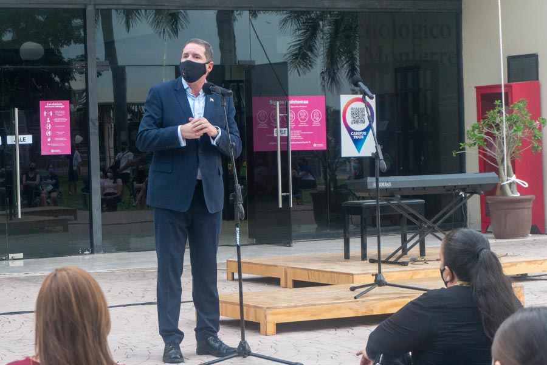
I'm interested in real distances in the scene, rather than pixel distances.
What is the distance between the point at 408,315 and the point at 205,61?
3494 mm

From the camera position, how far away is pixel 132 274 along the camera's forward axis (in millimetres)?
17703

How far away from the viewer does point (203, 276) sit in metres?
9.73

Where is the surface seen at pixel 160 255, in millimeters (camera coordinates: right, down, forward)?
(-667, 433, 9539)

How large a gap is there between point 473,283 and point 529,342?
2.77 metres

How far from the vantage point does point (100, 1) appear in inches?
845

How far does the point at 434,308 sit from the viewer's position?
6305mm

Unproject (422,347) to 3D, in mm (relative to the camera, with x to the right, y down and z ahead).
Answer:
(592, 655, 6406)

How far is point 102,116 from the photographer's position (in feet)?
70.2

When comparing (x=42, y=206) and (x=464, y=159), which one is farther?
(x=464, y=159)

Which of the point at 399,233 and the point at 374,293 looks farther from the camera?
the point at 399,233

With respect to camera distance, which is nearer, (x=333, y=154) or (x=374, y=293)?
(x=374, y=293)

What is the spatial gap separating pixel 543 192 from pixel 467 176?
8.68 metres

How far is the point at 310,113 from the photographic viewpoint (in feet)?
76.8

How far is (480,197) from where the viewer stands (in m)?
24.9

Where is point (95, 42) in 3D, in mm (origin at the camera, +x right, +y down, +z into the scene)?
(-2355, -1841, 21297)

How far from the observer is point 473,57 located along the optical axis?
2547 centimetres

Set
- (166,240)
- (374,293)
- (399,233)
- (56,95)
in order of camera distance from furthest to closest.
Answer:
(399,233) → (56,95) → (374,293) → (166,240)

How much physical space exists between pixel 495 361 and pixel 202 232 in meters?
6.06

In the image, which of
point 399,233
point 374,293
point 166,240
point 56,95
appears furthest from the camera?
point 399,233

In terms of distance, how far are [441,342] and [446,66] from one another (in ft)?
64.2

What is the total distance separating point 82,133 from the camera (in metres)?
21.3

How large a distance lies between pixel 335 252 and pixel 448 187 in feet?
14.1
